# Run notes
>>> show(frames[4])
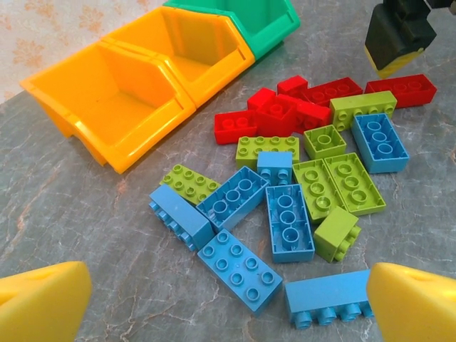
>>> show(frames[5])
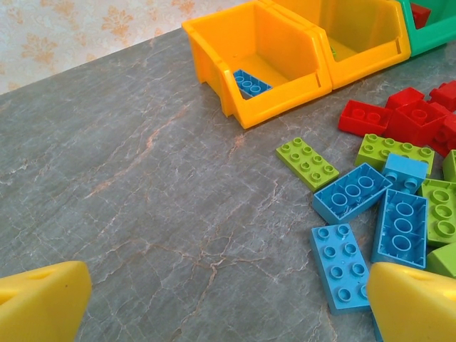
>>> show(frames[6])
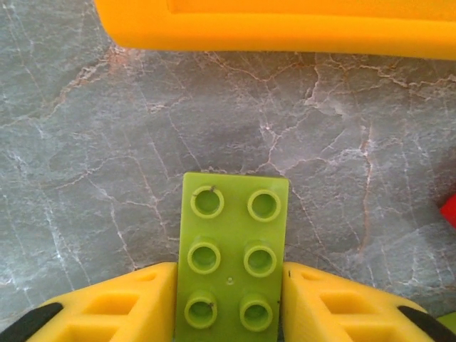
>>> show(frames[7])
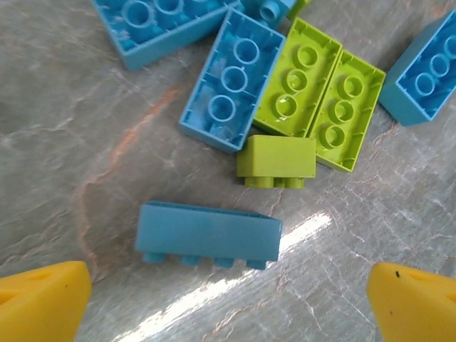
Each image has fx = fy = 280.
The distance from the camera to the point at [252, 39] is 14.3 centimetres.
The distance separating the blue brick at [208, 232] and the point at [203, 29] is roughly 10.1 centimetres.
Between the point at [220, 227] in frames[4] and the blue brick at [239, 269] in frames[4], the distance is 3.9 centimetres.
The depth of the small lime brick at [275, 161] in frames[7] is 13.0 centimetres.
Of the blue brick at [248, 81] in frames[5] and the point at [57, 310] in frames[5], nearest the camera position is the point at [57, 310] in frames[5].
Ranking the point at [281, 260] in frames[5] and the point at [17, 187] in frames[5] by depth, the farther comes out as the point at [17, 187] in frames[5].
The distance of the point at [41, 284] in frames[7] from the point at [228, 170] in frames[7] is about 10.2 centimetres.
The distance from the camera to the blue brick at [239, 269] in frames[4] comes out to 21.4 centimetres.
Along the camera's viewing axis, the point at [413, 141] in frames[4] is 29.1 centimetres out.
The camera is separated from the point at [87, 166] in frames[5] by 34.0 centimetres.
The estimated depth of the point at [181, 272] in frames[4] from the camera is 24.0 centimetres.
